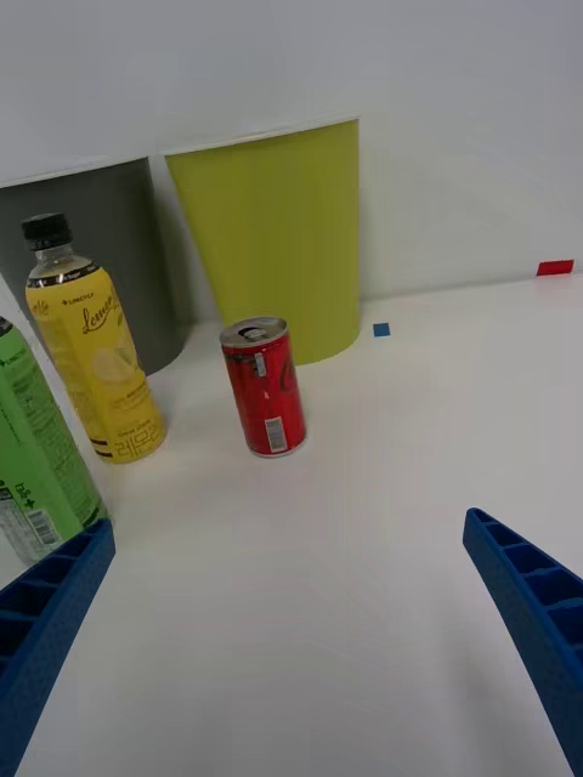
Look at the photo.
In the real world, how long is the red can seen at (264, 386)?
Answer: Approximately 11.3 cm.
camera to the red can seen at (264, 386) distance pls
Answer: Approximately 35.6 cm.
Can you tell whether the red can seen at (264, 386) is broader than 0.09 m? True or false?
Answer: False.
